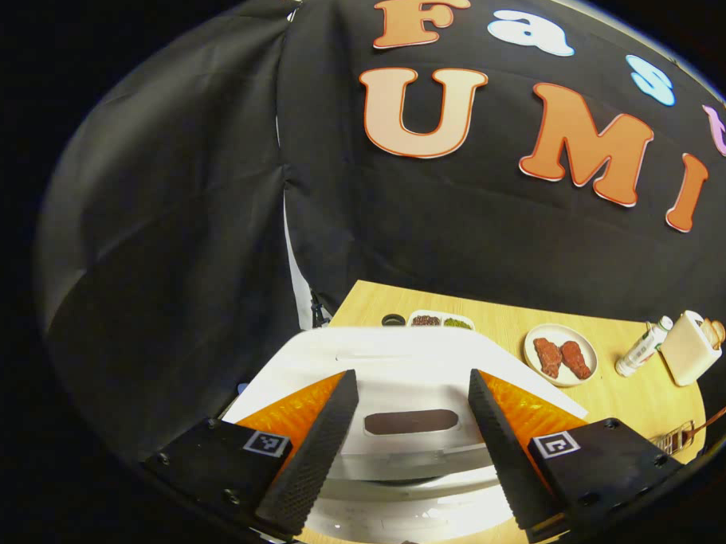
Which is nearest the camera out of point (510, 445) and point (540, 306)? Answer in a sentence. In the depth comparison of point (510, 445) and point (540, 306), the closer one is point (510, 445).
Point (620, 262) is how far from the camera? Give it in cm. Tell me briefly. The distance from the camera to point (620, 262) is 44.2 centimetres.
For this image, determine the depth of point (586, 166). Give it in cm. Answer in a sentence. As far as I can tell, point (586, 166) is 36.5 centimetres from the camera.
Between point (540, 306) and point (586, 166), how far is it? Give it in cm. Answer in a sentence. Point (540, 306) lies at a distance from point (586, 166) of about 49.1 centimetres.
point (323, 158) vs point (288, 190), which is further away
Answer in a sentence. Of point (323, 158) and point (288, 190), the one with the larger depth is point (288, 190).
